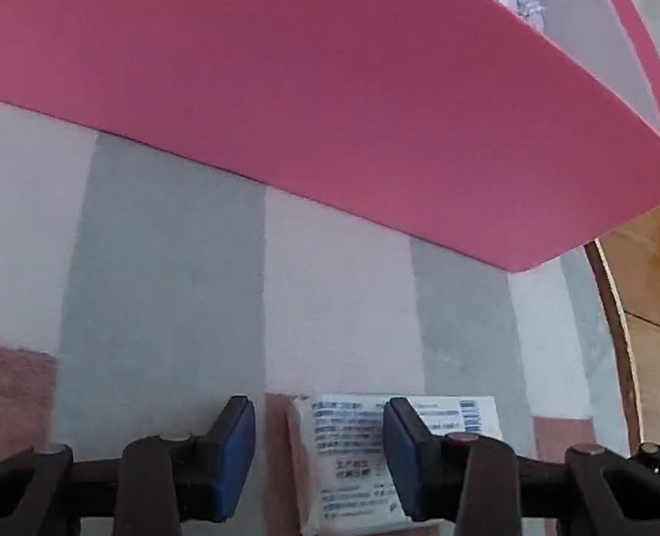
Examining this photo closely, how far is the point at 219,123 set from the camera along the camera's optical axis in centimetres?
17.6

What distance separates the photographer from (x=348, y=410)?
0.173m

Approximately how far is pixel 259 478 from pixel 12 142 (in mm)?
127

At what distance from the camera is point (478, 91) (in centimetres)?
16.0

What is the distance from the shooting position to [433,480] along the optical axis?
4.07 inches

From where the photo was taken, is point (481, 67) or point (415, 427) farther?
point (481, 67)

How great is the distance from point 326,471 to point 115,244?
9.2 cm

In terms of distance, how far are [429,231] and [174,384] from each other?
0.128 metres

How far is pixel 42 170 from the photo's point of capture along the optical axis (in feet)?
0.521

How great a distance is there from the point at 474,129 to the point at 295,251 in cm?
7.4

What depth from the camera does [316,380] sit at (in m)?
0.184

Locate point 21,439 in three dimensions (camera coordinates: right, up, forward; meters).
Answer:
(-0.077, -0.043, 0.125)

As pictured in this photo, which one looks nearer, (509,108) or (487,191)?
(509,108)

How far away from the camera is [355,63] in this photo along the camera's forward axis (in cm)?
15.2

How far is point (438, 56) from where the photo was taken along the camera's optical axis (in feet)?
0.484

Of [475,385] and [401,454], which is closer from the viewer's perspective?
[401,454]

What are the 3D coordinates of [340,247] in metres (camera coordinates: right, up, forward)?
(0.004, 0.008, 0.215)

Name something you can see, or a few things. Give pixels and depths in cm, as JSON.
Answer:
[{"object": "pink box", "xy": [230, 58], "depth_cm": 15.0}, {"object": "white tissue pack", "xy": [353, 473], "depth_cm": 16.4}]
